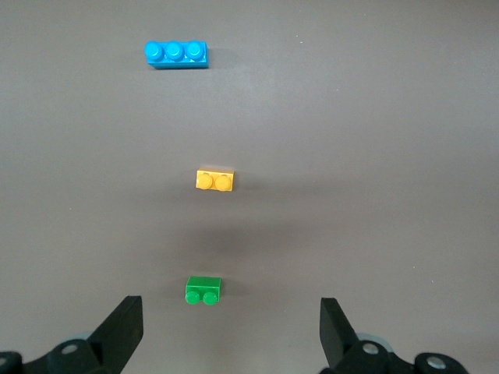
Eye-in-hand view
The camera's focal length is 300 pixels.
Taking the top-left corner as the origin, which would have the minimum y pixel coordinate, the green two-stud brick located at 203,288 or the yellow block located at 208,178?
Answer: the yellow block
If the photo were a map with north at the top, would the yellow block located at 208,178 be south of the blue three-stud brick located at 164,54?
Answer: yes
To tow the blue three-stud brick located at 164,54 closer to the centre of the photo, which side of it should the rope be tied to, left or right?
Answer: right
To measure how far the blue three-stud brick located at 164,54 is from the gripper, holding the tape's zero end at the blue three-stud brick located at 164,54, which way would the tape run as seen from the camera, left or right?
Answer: right
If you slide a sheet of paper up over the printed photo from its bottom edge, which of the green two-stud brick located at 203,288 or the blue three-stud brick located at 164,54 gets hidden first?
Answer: the green two-stud brick
